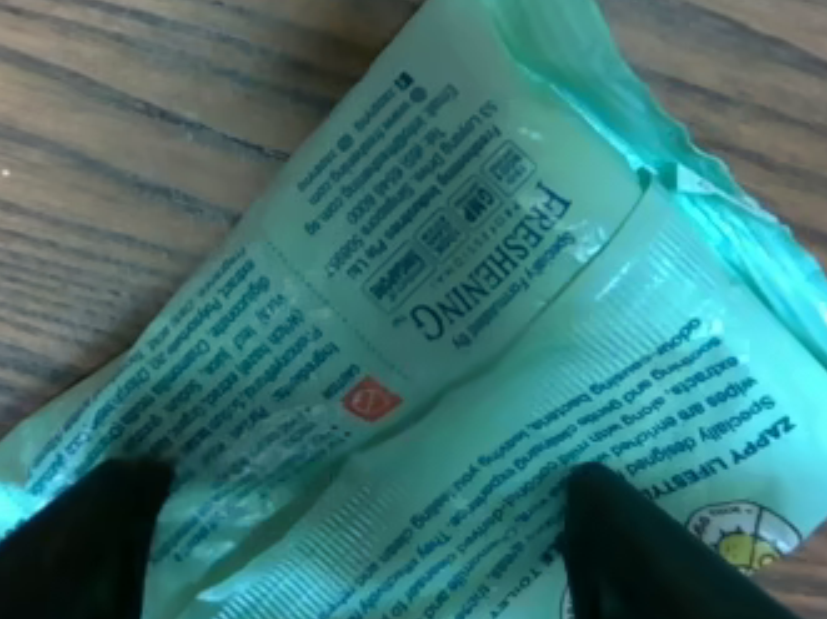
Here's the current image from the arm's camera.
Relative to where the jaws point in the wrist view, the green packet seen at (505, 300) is 26 mm up.
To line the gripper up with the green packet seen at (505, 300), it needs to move 15 mm to the right.
